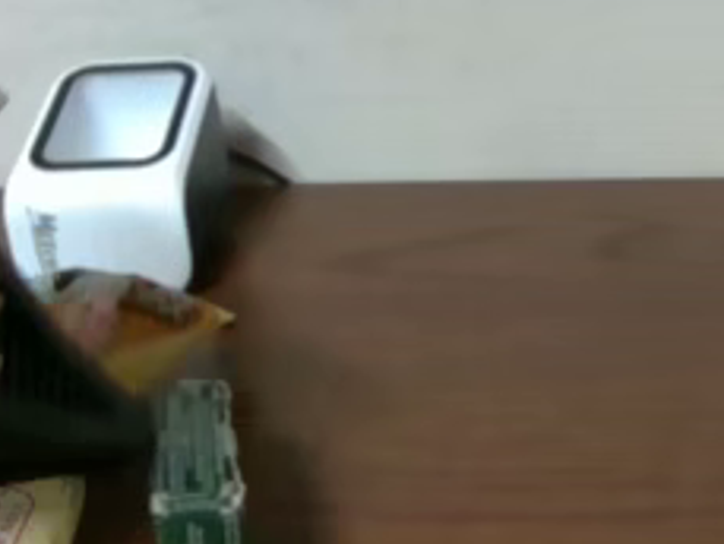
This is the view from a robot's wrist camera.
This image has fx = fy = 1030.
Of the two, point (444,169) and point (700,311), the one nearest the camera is point (700,311).
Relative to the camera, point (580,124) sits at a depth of fifty-nine centimetres.
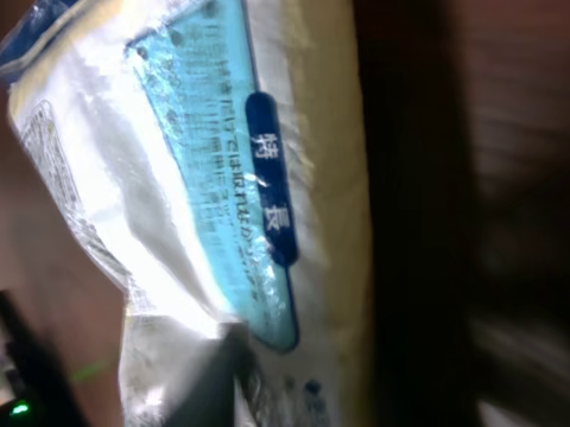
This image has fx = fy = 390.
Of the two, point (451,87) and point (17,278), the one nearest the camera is point (451,87).
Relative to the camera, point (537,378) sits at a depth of seven centimetres.
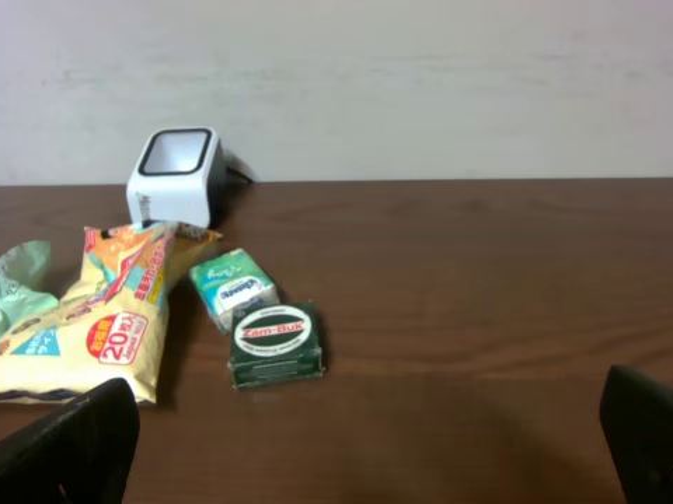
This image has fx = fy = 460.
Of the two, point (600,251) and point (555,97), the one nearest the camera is point (600,251).
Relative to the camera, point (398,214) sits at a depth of fifty-two centimetres.
